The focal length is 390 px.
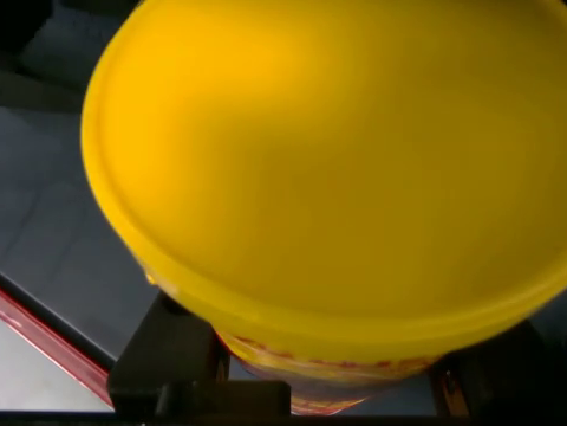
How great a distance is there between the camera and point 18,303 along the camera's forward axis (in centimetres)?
32.2

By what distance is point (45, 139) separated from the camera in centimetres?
41.4

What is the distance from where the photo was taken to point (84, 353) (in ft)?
0.98

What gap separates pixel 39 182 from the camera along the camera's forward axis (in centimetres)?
38.3

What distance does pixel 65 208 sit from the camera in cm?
36.8

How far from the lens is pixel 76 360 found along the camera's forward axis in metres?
0.29

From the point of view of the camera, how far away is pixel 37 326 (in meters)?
0.31

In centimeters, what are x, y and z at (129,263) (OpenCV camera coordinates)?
(-13.3, 4.4, 33.7)

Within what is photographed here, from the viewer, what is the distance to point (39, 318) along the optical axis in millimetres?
316

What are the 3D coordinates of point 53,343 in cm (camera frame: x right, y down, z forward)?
(-17.8, 10.2, 30.2)

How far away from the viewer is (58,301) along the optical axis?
0.32 m
